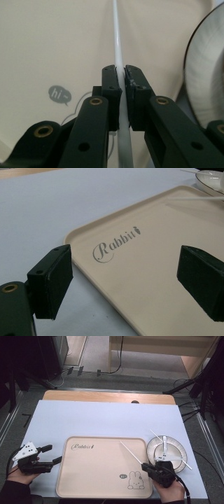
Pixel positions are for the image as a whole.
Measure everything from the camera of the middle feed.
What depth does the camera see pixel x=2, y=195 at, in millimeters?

Depth: 281 millimeters.

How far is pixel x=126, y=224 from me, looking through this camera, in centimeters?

27 centimeters, roughly.

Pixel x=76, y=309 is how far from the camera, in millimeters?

160 millimeters or so.

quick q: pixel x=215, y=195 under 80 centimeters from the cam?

yes

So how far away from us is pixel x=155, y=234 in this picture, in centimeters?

Around 26 centimeters.

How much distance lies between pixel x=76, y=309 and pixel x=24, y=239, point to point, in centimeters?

Roughly 13 centimeters.

